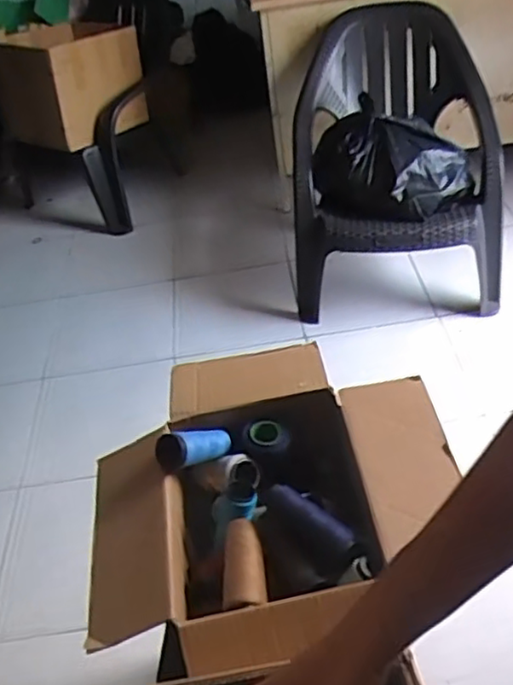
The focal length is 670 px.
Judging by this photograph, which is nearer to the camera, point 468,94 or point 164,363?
point 164,363

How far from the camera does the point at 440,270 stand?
2.05 m

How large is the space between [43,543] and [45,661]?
245 mm

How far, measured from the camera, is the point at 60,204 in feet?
8.28

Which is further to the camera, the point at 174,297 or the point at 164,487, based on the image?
the point at 174,297

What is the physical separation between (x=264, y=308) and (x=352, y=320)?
0.896 ft

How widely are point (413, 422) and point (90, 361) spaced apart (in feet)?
4.14

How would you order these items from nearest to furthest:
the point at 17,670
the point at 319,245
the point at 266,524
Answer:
the point at 266,524, the point at 17,670, the point at 319,245

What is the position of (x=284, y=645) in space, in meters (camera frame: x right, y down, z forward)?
(0.028, 0.301, 0.665)

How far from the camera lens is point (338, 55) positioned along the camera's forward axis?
1943mm

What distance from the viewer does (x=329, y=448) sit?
0.90 metres

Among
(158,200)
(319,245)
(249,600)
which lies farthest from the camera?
(158,200)

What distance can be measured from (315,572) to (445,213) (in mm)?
1264

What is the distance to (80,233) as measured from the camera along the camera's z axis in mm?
2359

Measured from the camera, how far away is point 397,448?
79.5 centimetres

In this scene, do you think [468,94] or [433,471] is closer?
[433,471]

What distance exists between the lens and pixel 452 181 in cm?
173.6

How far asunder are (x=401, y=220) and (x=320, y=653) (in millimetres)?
1478

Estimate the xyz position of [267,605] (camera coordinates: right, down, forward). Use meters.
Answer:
(0.011, 0.265, 0.674)

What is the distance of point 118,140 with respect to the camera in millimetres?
2341

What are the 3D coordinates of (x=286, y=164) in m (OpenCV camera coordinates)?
(0.106, -0.620, 2.325)

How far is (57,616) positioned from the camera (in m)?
1.42

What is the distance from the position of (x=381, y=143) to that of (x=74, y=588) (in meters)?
1.30
